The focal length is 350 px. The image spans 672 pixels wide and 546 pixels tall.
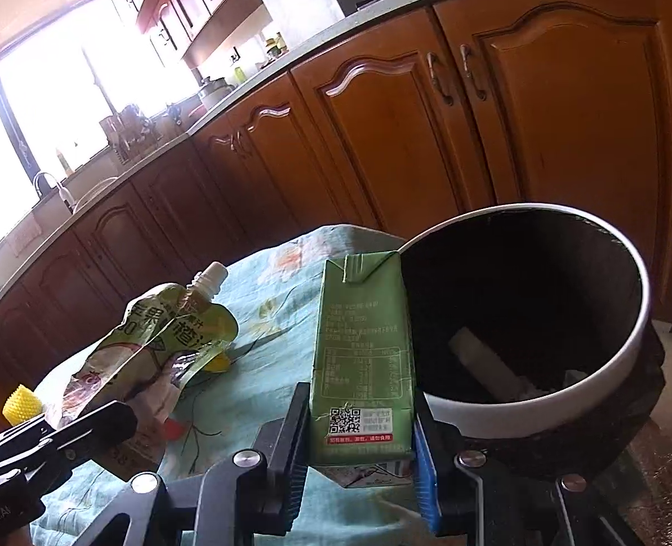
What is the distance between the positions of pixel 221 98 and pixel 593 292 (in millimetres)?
1780

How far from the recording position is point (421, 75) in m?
0.593

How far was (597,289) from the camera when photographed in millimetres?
216

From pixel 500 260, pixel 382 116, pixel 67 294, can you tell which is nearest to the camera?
pixel 500 260

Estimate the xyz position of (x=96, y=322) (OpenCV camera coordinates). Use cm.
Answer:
(-114.6, 20.7, 135.4)

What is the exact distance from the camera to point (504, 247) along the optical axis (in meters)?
0.278

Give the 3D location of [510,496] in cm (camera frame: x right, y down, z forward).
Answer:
(3.8, 4.8, 5.7)

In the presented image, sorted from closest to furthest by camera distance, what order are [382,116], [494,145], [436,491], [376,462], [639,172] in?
[436,491]
[376,462]
[639,172]
[494,145]
[382,116]

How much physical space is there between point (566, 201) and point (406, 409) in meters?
0.644

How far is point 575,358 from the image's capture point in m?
0.248

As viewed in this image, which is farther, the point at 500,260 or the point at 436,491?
the point at 500,260

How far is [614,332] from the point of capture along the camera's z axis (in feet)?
0.630

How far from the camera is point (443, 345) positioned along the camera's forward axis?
27.8cm

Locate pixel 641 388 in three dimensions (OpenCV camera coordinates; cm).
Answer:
(16.4, 5.8, 12.4)

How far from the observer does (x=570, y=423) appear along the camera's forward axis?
130 millimetres

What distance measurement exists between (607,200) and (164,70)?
234.1 centimetres

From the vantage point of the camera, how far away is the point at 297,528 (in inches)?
5.62

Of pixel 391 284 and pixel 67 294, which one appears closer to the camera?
pixel 391 284

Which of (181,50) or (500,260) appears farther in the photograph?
(181,50)

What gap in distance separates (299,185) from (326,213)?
13.6cm

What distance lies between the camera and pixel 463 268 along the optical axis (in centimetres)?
29.1

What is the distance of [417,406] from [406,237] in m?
0.895

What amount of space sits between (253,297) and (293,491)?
326 mm
